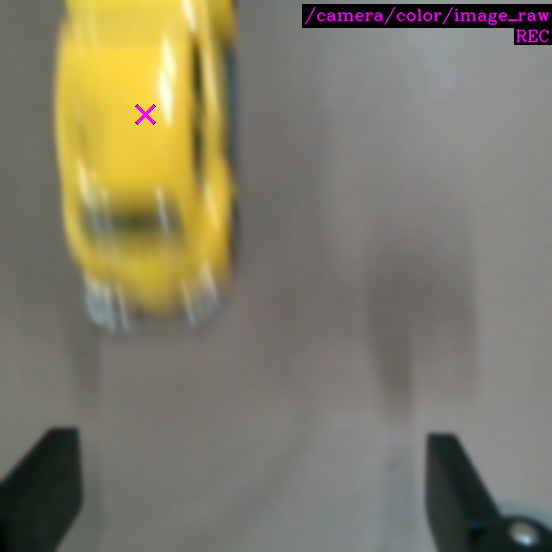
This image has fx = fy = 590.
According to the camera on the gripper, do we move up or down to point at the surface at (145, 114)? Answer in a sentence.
Move the hand up.

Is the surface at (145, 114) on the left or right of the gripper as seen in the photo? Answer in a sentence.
Pretty sure it's left.

